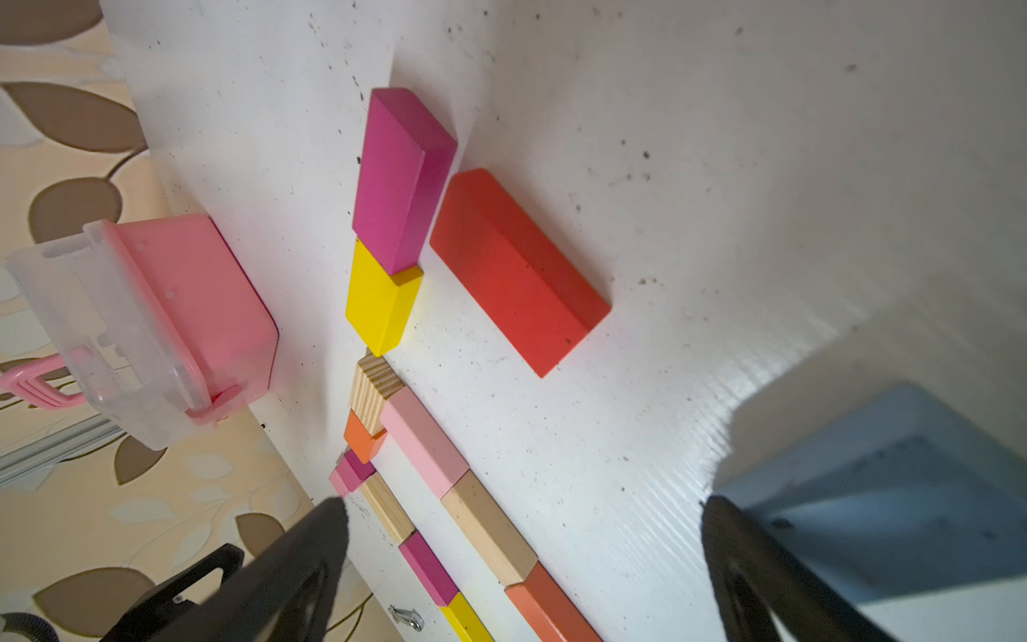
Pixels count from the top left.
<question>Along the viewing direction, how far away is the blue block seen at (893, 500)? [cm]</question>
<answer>7.1cm</answer>
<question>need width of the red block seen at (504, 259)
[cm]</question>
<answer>3.0cm</answer>
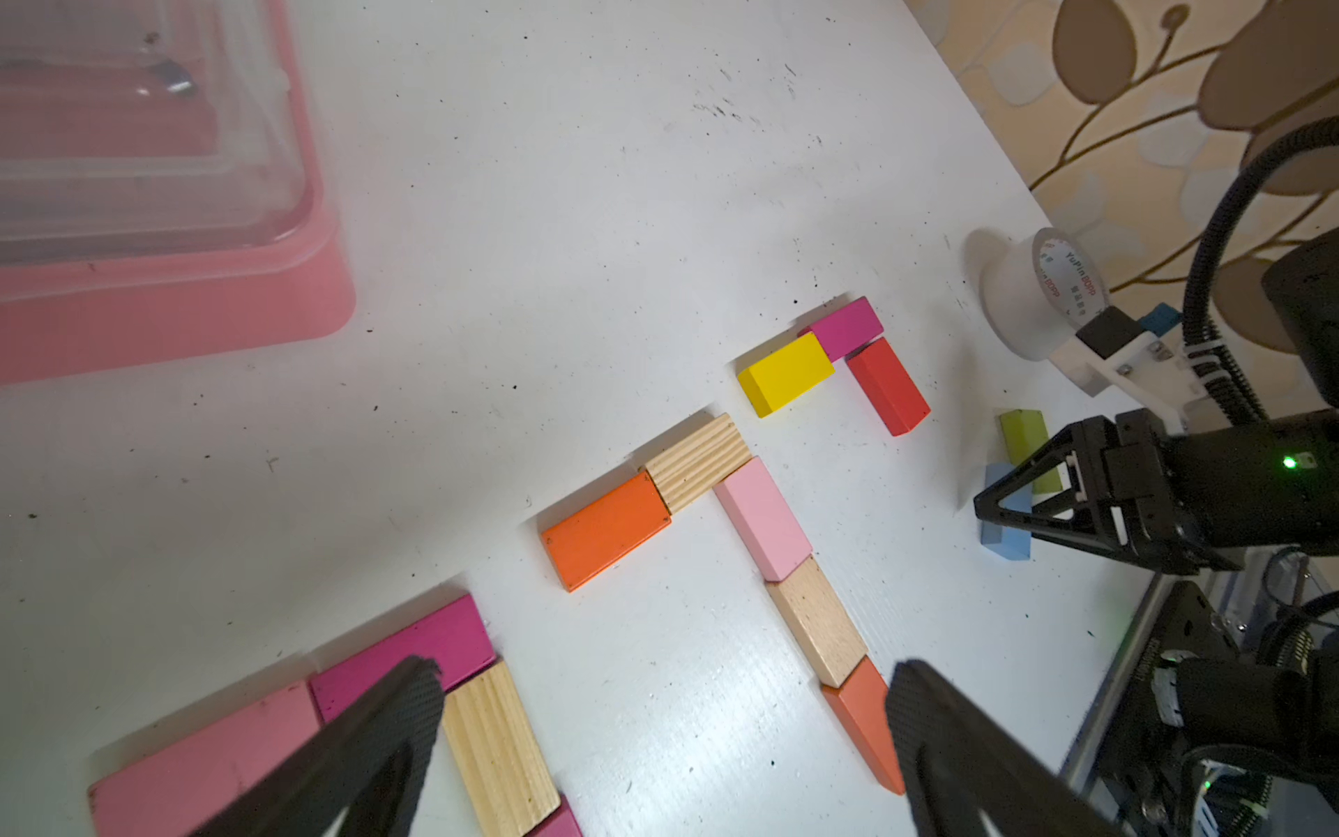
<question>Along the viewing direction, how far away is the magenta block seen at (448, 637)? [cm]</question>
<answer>19.2cm</answer>
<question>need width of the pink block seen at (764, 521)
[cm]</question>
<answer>3.1cm</answer>
